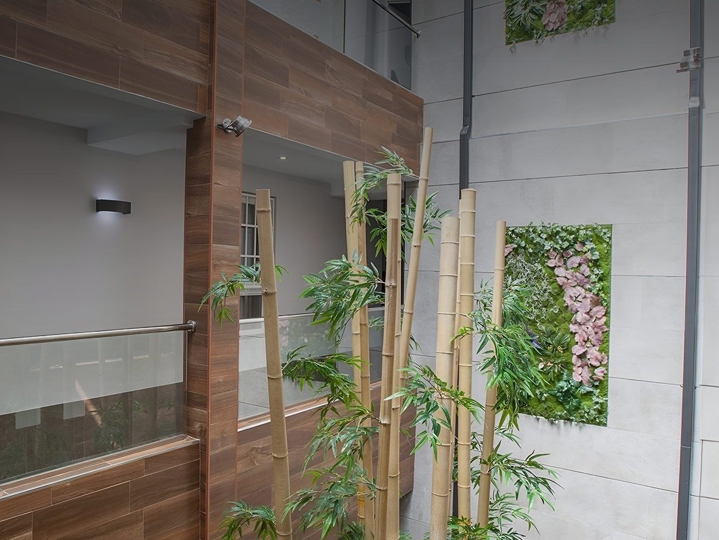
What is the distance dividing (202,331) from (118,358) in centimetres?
42

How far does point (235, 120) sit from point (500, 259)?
1516 mm

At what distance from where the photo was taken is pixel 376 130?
4412 millimetres

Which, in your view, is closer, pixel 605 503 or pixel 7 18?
pixel 7 18

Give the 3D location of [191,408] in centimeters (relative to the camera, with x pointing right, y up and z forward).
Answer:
(-84, -69, 302)

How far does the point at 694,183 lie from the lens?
3.26 m

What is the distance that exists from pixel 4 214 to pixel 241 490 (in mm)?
2525

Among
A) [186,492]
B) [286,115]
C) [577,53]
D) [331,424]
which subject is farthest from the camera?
[577,53]

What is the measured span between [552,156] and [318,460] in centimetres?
246

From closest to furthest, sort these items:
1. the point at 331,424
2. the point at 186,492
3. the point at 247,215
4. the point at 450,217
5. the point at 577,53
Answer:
the point at 450,217 → the point at 331,424 → the point at 186,492 → the point at 577,53 → the point at 247,215

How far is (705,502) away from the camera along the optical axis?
124 inches

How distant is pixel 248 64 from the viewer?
10.5 feet

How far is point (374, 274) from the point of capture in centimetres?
201

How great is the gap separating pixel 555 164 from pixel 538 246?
55cm

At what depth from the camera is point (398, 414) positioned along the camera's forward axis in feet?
5.89

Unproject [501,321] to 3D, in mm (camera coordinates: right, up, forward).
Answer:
(522, -191, 2339)

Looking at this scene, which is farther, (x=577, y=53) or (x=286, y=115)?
(x=577, y=53)

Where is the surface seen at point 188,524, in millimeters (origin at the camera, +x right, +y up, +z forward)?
(-835, -1235, 2943)

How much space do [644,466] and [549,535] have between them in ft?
2.59

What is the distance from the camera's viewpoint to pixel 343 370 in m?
4.32

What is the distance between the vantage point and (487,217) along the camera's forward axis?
4444mm

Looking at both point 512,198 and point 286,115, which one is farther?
point 512,198

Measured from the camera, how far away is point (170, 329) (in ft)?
9.60
